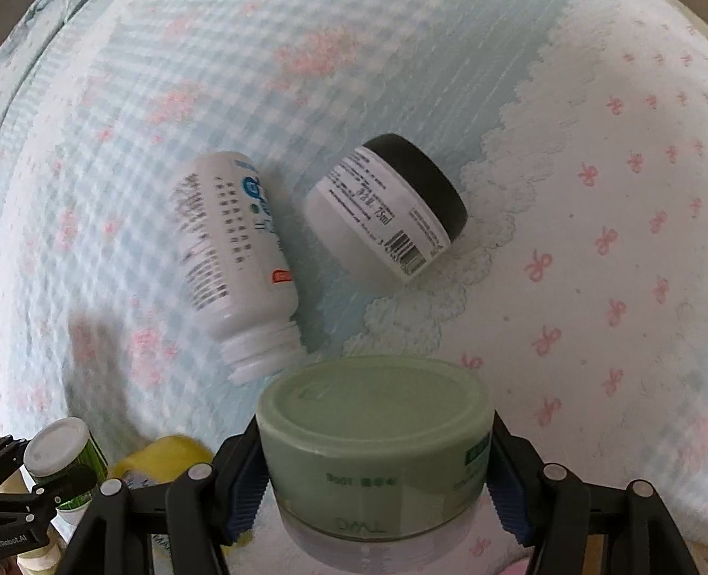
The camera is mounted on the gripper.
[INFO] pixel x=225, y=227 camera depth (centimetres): 15.6
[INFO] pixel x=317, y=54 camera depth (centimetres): 21.2
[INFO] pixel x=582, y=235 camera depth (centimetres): 17.4
